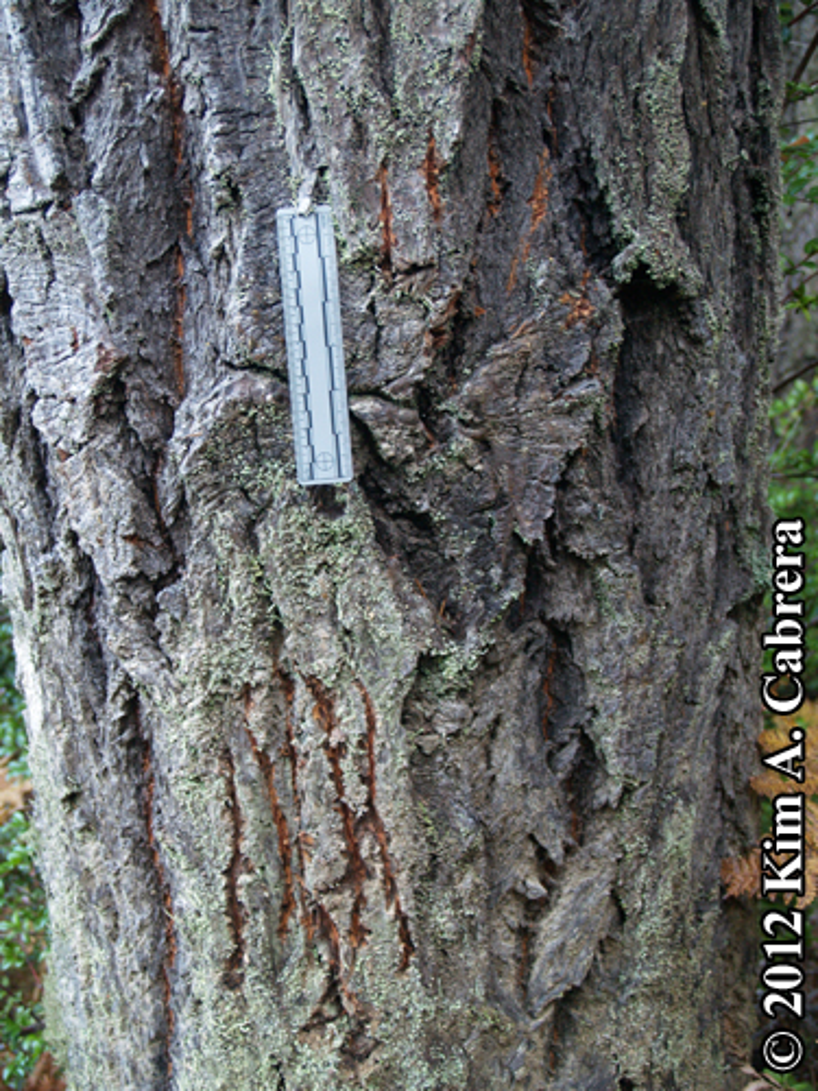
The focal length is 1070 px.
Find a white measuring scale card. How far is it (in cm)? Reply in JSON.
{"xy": [315, 345], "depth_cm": 59.9}
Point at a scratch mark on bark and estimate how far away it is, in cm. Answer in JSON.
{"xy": [162, 889], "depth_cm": 66.4}
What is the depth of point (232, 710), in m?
0.621
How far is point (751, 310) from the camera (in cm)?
74.4
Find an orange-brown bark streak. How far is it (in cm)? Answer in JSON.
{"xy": [382, 834], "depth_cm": 62.3}
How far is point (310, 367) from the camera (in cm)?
59.9
